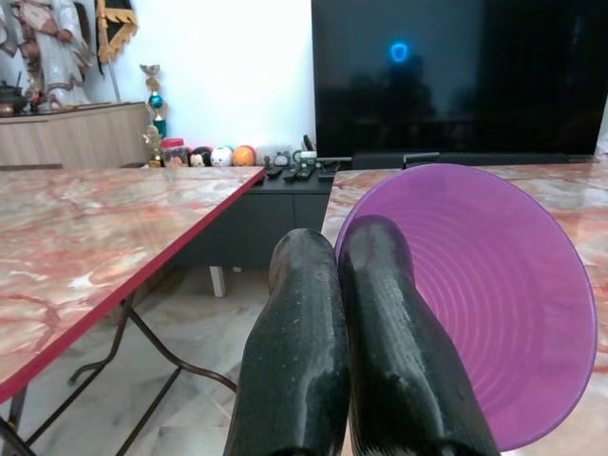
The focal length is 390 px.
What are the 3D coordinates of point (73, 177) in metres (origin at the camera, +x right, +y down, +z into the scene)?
(-0.663, -0.143, 1.107)

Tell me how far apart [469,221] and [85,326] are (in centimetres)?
43.4

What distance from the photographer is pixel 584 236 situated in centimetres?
53.1

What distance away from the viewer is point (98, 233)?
666mm

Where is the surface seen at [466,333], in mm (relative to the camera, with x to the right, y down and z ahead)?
(57, 37, 134)

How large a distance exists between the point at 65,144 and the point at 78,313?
3.747 feet

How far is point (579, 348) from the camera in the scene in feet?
0.333

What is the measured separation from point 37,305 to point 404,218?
481 millimetres

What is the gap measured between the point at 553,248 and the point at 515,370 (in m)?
0.038

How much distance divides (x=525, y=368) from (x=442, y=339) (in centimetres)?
6.7

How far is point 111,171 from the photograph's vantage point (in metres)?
1.144

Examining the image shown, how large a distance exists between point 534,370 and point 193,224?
63.2 cm

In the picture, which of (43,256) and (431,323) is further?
(43,256)

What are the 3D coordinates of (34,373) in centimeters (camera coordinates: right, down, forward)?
(-25.7, 14.0, 36.7)

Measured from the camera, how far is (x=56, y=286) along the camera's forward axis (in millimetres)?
491

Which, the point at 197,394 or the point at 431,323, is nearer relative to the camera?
the point at 431,323

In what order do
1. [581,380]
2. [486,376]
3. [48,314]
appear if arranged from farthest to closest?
[48,314], [486,376], [581,380]

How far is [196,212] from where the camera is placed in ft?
2.452

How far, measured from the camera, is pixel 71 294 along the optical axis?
47.0 cm

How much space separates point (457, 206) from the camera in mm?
127

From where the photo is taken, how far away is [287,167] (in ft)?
5.504

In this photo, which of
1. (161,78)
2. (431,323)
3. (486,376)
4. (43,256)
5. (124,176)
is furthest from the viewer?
(161,78)

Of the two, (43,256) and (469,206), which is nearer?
(469,206)
